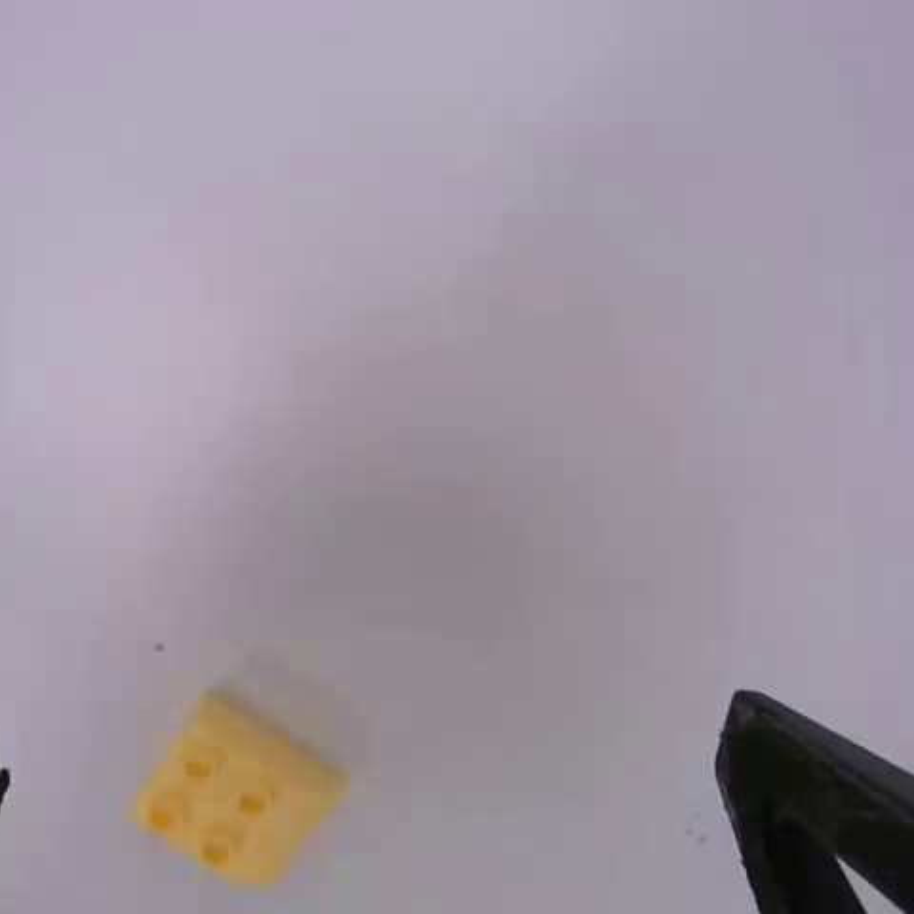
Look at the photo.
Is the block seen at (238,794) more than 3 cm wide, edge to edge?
yep

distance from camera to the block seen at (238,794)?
roughly 18.7 cm

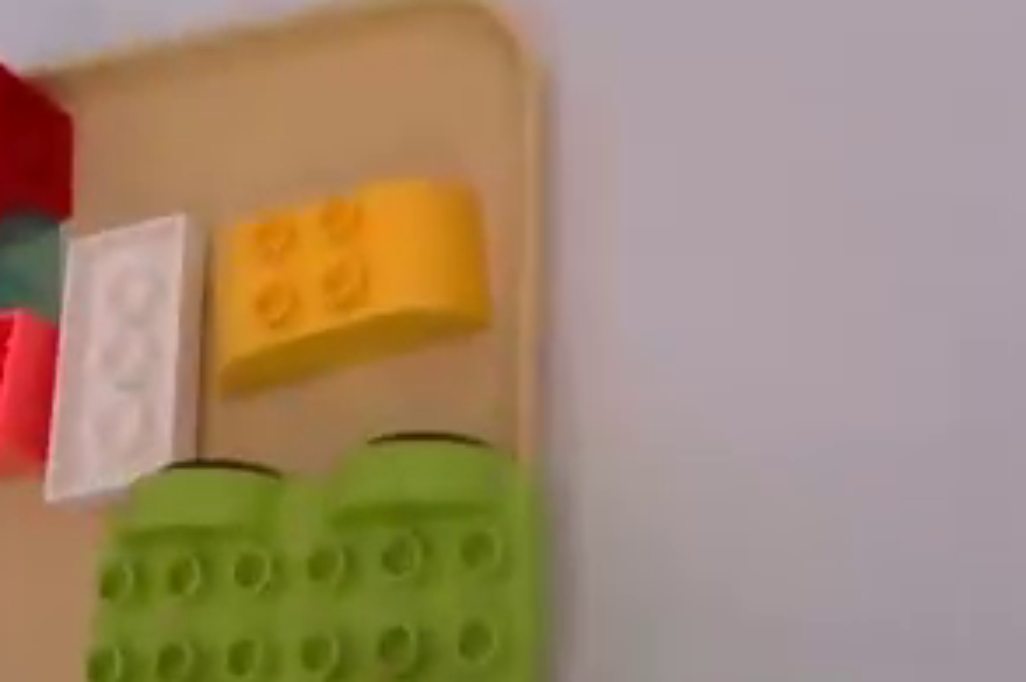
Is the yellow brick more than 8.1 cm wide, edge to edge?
nope

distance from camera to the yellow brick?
roughly 28.7 cm

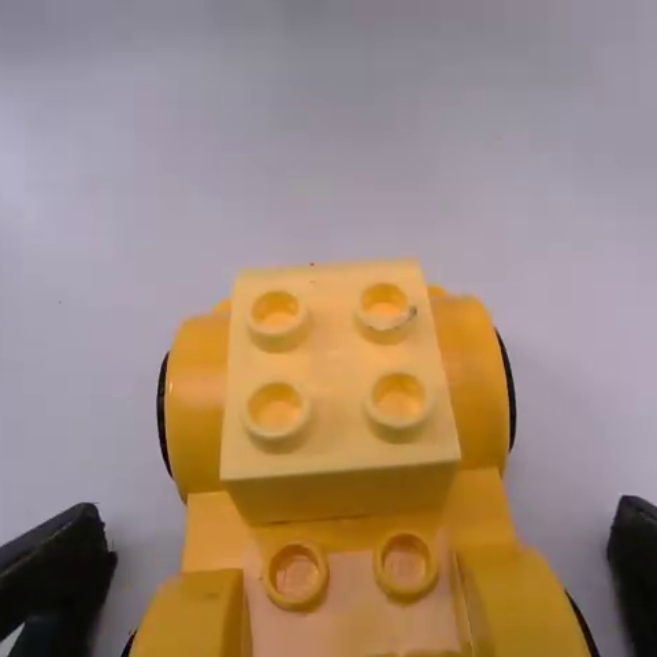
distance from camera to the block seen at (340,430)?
roughly 7.3 cm

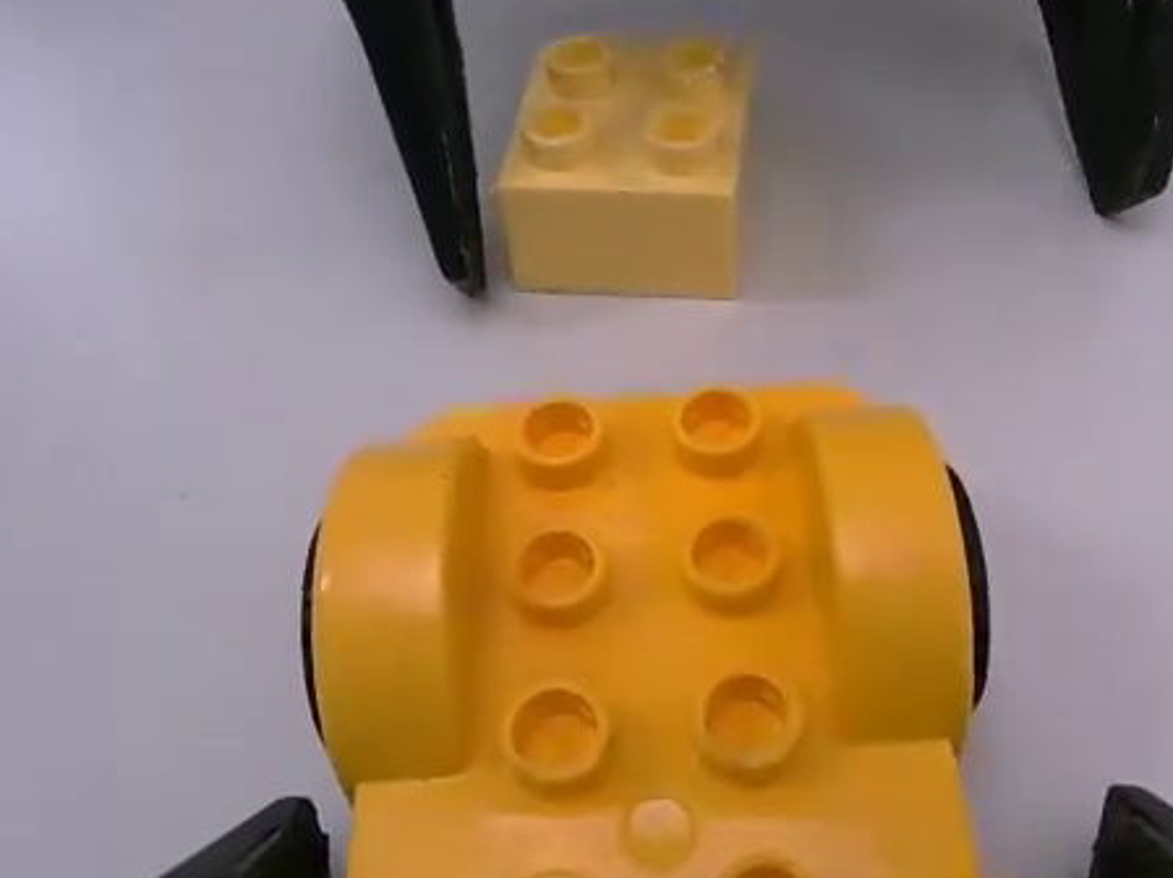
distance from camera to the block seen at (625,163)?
roughly 13.8 cm

